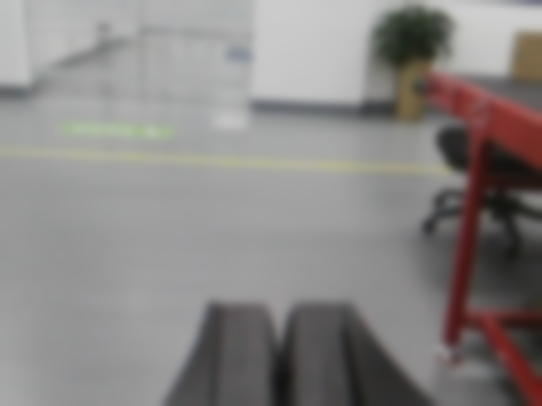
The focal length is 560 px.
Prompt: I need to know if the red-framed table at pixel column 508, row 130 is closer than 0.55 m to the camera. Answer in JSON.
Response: {"answer": false}

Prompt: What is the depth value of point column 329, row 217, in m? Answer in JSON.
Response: {"answer_m": 2.59}

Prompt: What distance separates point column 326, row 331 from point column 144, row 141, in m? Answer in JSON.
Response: {"answer_m": 3.69}

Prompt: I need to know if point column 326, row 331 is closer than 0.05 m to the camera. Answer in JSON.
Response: {"answer": false}

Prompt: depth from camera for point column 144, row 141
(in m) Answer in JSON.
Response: {"answer_m": 3.67}

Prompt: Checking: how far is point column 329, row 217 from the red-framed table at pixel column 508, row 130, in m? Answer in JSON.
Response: {"answer_m": 1.35}

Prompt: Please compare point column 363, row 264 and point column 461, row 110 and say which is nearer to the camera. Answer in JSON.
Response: {"answer": "point column 461, row 110"}

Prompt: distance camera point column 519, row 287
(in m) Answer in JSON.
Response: {"answer_m": 2.06}

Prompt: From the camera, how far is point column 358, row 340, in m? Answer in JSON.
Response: {"answer_m": 0.10}

